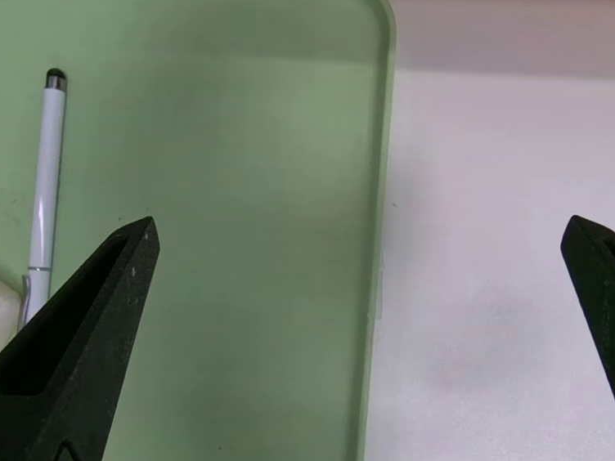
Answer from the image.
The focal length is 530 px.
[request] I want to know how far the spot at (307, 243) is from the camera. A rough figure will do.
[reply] 10 in
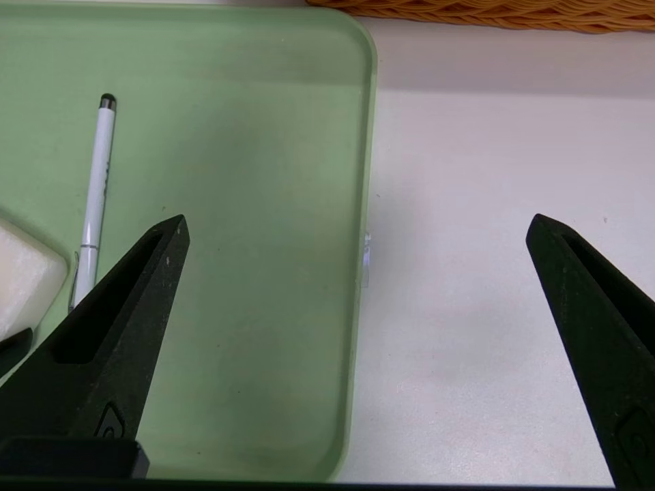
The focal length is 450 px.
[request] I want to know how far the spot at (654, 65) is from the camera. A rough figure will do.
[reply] 11 in
